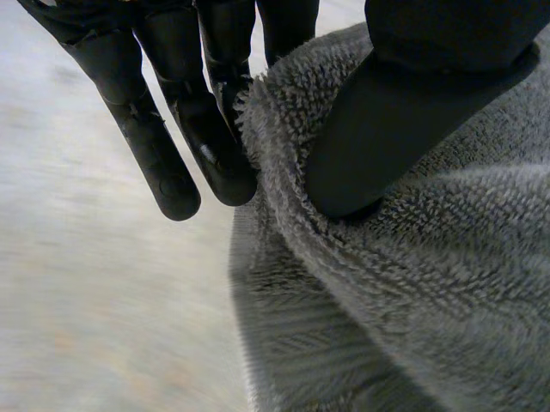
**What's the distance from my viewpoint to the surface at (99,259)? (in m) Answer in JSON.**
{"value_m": 0.602}

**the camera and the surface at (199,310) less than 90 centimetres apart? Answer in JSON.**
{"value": true}

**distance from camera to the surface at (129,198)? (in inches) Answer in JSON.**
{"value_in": 25.5}

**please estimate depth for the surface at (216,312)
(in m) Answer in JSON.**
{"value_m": 0.591}

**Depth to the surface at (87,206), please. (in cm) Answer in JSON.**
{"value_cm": 63.3}

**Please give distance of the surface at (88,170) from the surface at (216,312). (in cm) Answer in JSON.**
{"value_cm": 37.6}

